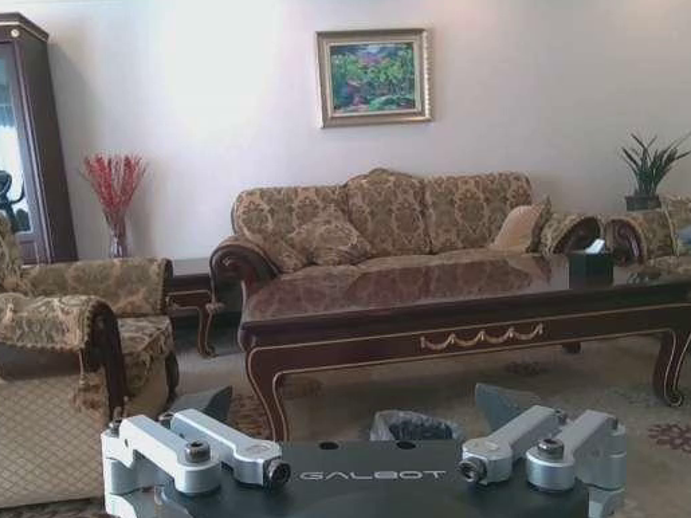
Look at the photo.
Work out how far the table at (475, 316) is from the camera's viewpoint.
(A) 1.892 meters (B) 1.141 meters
A

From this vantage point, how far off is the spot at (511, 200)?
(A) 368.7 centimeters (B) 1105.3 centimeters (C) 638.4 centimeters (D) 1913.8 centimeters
A

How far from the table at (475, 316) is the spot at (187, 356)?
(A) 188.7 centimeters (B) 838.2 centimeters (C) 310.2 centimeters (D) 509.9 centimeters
A

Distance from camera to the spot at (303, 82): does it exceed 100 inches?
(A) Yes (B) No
A

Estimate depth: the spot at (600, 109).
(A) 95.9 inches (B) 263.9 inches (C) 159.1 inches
C

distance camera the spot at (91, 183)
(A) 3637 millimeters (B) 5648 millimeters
A

